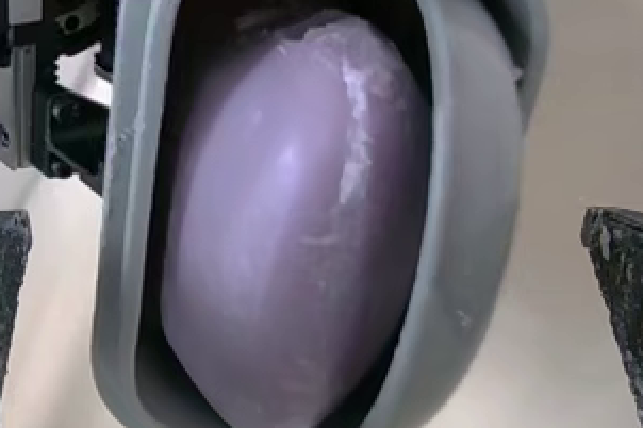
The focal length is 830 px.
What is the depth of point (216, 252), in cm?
7.9
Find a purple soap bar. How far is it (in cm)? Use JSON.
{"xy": [305, 137], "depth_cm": 7.3}
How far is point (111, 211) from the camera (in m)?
0.086
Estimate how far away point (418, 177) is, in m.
0.075
